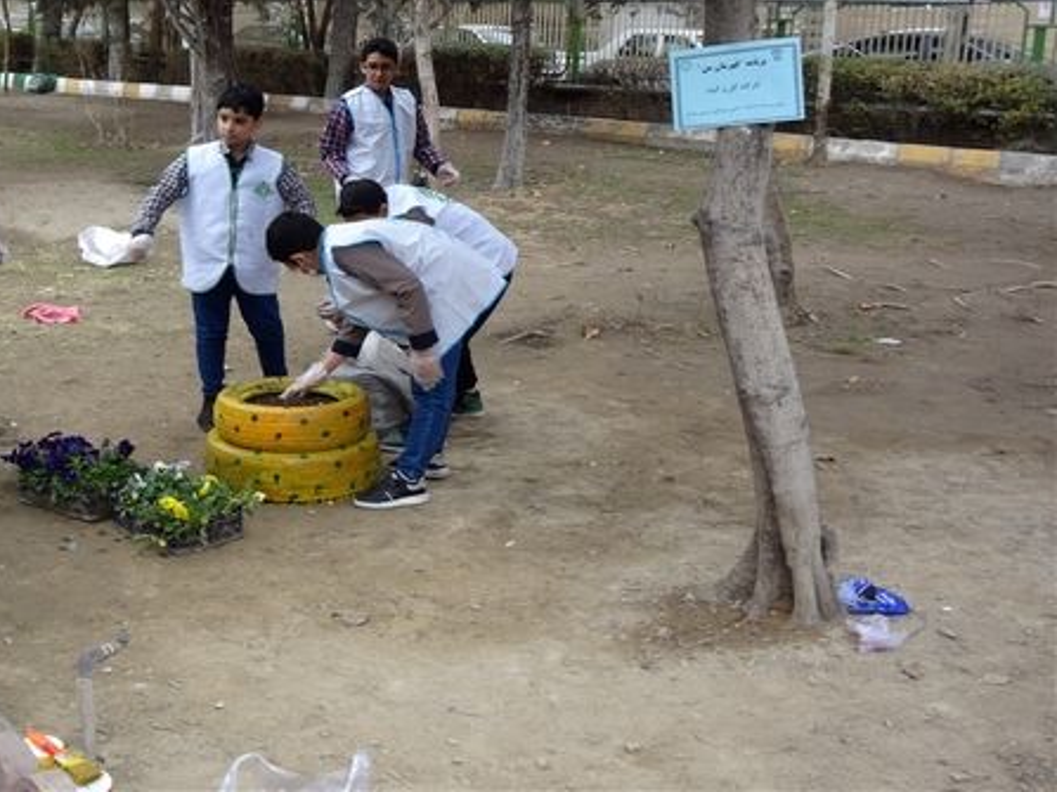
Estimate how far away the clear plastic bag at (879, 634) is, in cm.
375.2
